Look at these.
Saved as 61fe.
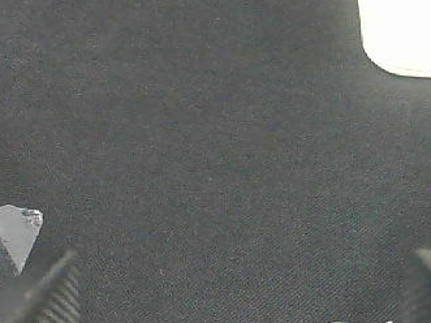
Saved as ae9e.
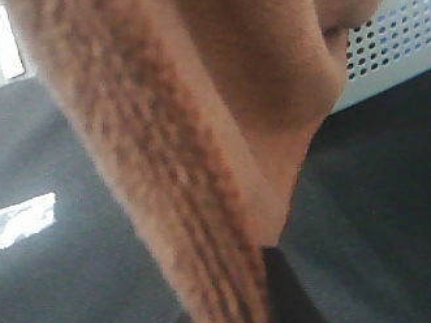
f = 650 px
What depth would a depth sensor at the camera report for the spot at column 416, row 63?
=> 52.3 centimetres.
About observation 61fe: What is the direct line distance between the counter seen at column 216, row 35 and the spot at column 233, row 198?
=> 15.1 centimetres.
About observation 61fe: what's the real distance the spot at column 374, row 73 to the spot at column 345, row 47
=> 3.3 centimetres.
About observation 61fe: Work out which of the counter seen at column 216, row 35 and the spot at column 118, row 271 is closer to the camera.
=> The spot at column 118, row 271.
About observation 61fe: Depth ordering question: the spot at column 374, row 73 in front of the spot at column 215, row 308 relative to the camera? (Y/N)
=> N.
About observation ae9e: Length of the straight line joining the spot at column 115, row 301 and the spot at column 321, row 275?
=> 14.5 centimetres.
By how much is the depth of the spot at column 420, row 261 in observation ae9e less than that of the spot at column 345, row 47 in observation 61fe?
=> 8.5 centimetres.
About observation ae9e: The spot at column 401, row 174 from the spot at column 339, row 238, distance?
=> 7.2 centimetres.
